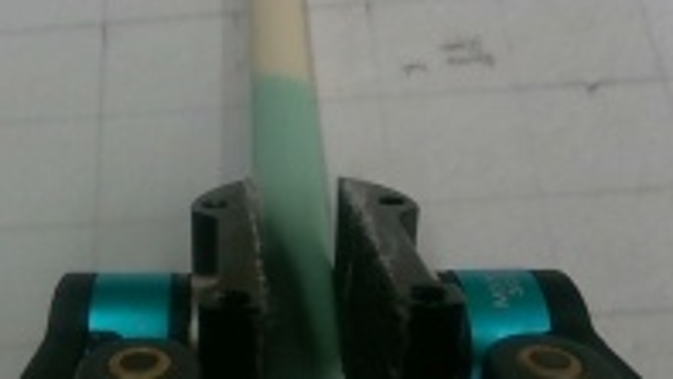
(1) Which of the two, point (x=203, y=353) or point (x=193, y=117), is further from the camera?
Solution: Point (x=193, y=117).
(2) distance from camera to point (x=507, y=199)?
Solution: 12.3 cm.
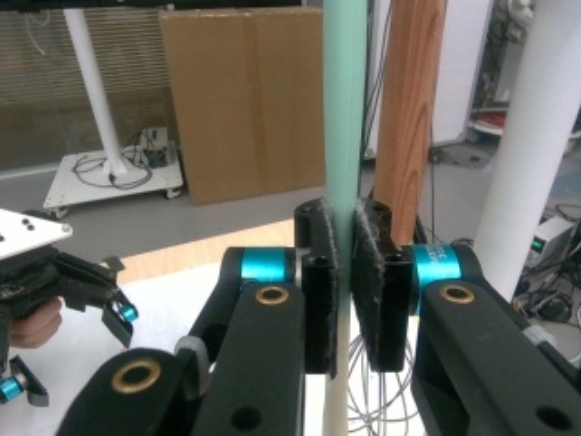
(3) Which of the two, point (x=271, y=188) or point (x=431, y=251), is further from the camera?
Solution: Point (x=271, y=188).
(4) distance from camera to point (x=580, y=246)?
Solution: 140.7 cm.
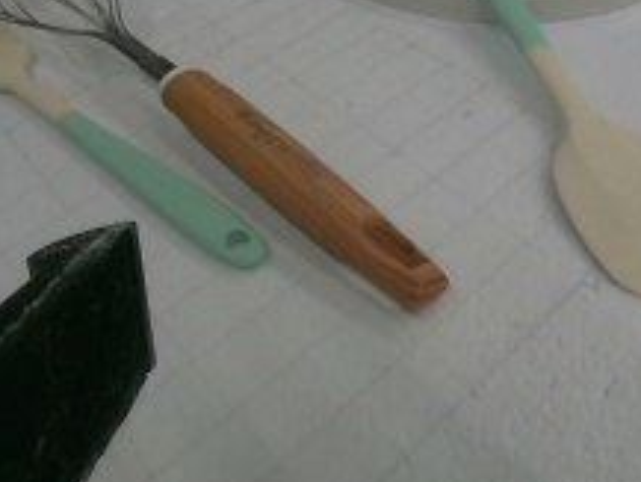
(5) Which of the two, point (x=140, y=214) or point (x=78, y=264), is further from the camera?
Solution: Point (x=140, y=214).
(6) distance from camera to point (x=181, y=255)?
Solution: 20.5 cm.
